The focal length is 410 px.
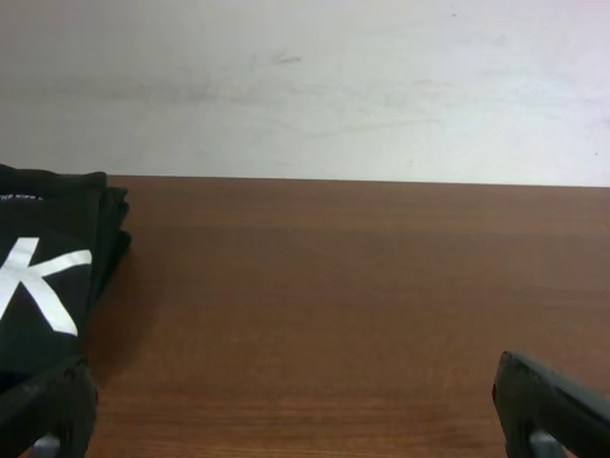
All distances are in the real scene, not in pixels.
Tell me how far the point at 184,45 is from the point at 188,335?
39.4 centimetres

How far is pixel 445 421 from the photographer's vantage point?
0.914 feet

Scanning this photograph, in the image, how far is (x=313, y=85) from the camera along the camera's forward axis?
1.853 feet

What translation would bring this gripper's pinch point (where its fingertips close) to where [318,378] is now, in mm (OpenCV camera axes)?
(12, 78, 213)

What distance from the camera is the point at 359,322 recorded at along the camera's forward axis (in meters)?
0.36

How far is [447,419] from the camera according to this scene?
0.921 ft

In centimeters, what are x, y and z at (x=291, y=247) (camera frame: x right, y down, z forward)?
(-1.5, 2.1, 46.5)

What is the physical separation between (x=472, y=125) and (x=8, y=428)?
2.028ft

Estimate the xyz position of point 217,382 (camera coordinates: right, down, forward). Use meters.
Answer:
(-0.064, 0.113, 0.303)

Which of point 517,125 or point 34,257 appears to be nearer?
point 34,257

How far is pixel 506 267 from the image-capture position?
0.44 metres

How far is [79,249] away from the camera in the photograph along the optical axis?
327mm

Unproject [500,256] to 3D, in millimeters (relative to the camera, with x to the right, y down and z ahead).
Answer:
(215, 30, 456)

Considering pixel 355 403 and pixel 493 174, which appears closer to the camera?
pixel 355 403

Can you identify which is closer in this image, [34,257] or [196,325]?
[34,257]

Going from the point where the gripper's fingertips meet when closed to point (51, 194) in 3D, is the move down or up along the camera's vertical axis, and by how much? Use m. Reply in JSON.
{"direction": "up", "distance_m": 0.067}

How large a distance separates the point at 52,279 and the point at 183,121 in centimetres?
35.8

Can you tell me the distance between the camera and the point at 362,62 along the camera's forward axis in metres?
0.55

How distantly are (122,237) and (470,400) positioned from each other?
0.37 m

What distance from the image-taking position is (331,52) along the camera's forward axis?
54.3 centimetres

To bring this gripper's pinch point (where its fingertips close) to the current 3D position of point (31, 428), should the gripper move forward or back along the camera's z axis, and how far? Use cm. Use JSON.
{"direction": "back", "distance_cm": 2.3}

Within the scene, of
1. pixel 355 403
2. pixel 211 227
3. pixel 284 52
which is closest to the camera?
pixel 355 403

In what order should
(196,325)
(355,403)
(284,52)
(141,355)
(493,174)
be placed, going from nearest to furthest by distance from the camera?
1. (355,403)
2. (141,355)
3. (196,325)
4. (284,52)
5. (493,174)

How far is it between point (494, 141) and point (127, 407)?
1.852ft

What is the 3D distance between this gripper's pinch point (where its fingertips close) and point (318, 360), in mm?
239

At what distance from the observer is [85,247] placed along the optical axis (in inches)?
13.07

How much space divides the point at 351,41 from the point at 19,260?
44.8 centimetres
